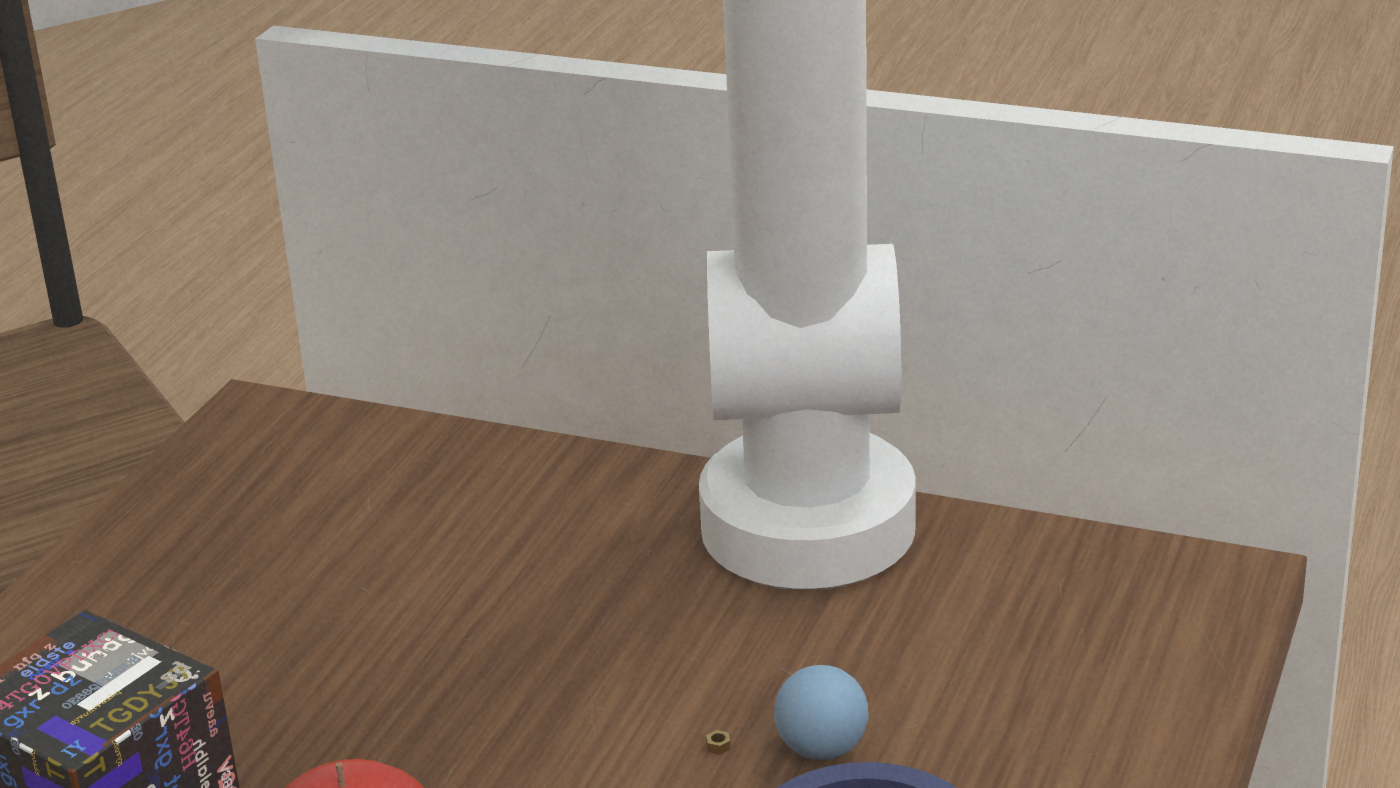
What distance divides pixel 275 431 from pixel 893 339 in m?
0.38

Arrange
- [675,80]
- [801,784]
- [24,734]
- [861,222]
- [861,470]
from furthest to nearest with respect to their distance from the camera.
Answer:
[675,80]
[861,470]
[861,222]
[801,784]
[24,734]

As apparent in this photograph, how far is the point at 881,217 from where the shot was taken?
125.0 cm

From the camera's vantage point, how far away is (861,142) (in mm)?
1051

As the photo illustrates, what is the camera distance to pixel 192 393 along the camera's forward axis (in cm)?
313.1

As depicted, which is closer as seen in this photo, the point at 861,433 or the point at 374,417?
the point at 861,433

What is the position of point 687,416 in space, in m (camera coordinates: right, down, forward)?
(-0.007, 0.013, 1.357)

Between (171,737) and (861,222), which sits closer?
(171,737)

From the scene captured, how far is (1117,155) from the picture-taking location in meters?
1.19

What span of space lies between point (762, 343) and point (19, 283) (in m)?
2.54

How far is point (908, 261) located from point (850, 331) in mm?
177

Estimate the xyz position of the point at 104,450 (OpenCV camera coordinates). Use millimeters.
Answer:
(-516, 49, 2116)

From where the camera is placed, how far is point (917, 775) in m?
0.99

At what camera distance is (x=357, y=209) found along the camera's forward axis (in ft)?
4.50

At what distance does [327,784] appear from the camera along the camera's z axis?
3.040 ft

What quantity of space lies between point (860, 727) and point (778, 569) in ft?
0.43

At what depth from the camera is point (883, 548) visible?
3.748 ft
